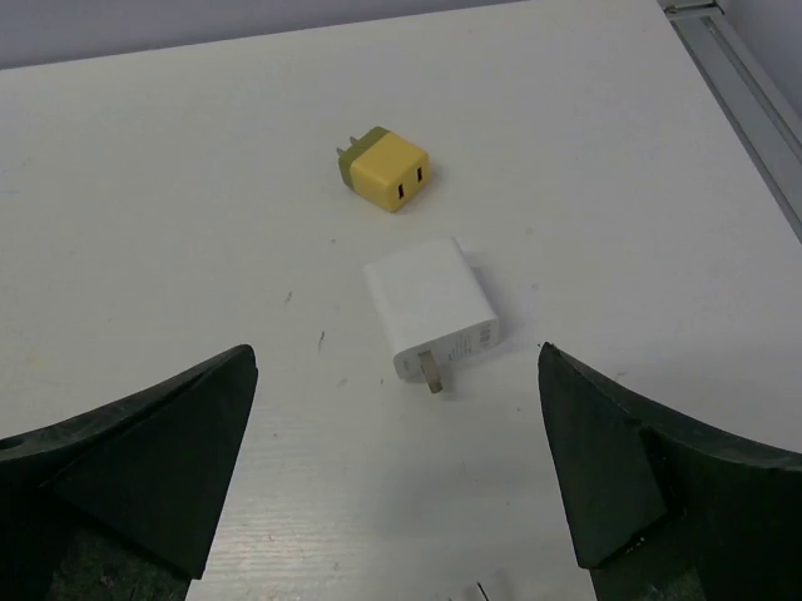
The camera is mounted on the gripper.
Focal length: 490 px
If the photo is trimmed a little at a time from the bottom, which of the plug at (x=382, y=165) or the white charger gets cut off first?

the white charger

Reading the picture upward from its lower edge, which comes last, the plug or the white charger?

the plug

